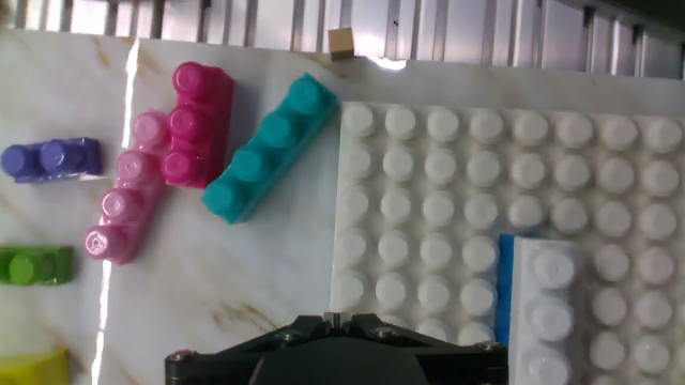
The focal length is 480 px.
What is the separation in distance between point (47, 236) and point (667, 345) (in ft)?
1.608

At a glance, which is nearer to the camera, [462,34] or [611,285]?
[611,285]

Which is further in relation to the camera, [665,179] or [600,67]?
[600,67]

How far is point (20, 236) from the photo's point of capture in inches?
16.03

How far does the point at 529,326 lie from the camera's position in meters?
0.313

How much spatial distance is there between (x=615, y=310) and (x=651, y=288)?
3.3 centimetres

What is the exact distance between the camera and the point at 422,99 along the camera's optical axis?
1.306 feet

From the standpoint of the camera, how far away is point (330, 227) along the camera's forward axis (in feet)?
1.302

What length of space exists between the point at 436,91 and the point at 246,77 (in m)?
0.158

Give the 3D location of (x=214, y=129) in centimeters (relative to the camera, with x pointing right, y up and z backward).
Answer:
(-10.1, 4.5, -37.1)

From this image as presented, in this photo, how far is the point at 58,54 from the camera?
1.351 feet

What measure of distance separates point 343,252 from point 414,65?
0.166m

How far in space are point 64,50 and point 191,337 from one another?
26.4 centimetres

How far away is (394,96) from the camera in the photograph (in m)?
0.399

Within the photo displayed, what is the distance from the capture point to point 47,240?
40.6 cm

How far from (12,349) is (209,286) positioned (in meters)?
0.174

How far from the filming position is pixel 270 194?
0.399 metres

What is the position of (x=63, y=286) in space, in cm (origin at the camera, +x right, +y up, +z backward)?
(-23.4, -8.1, -40.4)

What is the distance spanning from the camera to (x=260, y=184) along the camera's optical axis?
1.181ft

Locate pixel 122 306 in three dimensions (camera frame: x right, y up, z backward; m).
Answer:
(-0.184, -0.098, -0.401)
